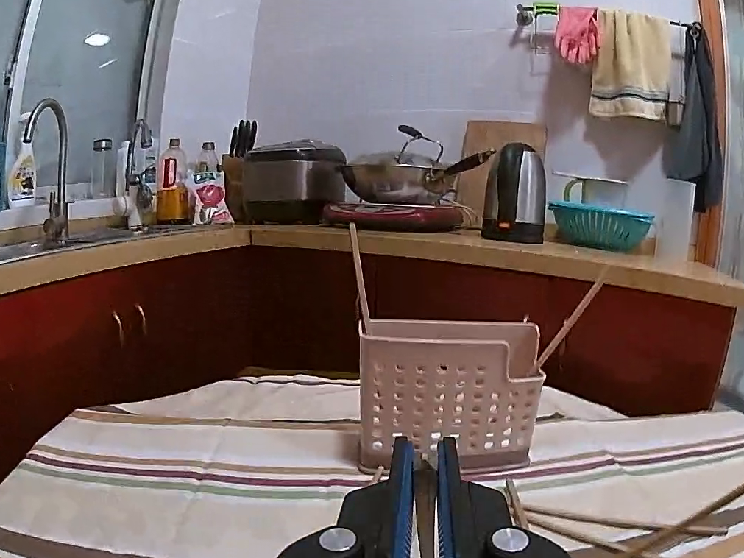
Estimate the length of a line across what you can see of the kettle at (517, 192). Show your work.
Physical size ≈ 13.9 cm
Endpoints: (485, 189), (546, 195)
Size in the image = √((546 - 485)² + (195 - 189)²) = 61 px
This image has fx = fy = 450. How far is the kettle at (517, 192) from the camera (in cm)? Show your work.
Depth = focal length × physical size / size in the image = 450 × 13.9 / 61 = 102.5 cm
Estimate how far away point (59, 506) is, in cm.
30.5
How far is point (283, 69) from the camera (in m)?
1.510
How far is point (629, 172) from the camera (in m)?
1.203
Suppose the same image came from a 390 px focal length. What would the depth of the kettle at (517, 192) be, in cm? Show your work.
Depth = focal length × physical size / size in the image = 390 × 13.9 / 61 = 88.9 cm
